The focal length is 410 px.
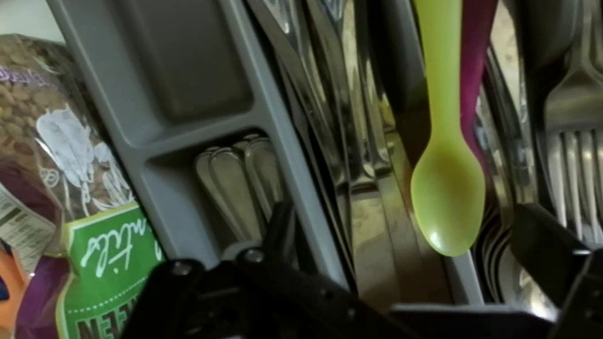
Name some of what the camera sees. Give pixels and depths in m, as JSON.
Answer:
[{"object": "yellow-green spoon", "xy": [449, 201], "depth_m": 0.181}, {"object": "purple utensil", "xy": [476, 57], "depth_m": 0.170}, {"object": "lentil bag", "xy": [106, 272], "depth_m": 0.158}]

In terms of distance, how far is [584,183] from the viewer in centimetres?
17.9

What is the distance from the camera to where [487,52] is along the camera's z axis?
175mm

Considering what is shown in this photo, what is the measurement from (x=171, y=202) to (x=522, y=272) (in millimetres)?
169

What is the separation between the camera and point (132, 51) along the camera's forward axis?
20.1 centimetres

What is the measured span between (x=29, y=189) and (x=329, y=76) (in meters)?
0.13

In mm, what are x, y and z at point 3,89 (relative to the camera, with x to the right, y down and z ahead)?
(-107, -29, 154)

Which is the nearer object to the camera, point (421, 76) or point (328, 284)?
point (328, 284)

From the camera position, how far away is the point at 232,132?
6.97 inches

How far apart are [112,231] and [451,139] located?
0.480 ft

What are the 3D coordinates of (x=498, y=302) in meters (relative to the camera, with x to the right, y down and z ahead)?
(0.095, 0.064, 0.190)

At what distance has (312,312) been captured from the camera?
86 millimetres

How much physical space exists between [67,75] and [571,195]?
235 mm

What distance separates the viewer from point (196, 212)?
215 millimetres

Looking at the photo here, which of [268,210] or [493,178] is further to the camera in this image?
[268,210]

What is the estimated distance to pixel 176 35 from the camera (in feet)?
0.67

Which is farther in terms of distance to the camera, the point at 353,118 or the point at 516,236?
the point at 353,118

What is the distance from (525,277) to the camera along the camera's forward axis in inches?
7.17
